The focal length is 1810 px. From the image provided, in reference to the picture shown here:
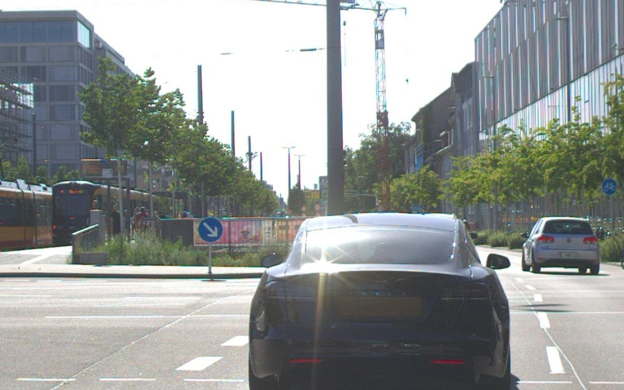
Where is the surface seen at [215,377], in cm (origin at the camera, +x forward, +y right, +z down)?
(1590, -85, 159)

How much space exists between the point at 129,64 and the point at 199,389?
40.3 m

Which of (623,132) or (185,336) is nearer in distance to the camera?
(185,336)

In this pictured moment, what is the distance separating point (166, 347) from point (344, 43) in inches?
1172

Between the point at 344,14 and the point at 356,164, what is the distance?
396cm

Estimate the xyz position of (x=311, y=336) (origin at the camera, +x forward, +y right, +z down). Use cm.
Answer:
(1257, 0, 97)

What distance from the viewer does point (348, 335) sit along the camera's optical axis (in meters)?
12.5

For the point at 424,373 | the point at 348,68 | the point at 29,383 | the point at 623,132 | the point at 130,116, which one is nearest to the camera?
the point at 424,373

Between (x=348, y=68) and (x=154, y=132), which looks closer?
(x=348, y=68)

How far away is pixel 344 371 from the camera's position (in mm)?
12494

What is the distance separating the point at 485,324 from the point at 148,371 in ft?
15.5

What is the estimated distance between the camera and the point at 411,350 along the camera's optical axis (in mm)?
12688

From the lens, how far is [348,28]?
48.3 metres

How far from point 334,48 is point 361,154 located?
289 centimetres

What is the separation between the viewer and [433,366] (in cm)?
1249

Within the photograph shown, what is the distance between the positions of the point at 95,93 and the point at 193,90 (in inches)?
793

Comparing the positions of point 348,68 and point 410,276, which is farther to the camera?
point 348,68

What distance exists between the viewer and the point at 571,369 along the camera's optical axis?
55.2 feet

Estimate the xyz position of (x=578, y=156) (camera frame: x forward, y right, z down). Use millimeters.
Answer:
(74395, 10987, -1591)

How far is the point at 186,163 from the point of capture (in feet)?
244

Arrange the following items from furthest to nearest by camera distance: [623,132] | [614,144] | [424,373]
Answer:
[614,144] > [623,132] > [424,373]

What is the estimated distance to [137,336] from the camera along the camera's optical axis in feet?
68.4

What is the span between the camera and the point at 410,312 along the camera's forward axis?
12.6 m
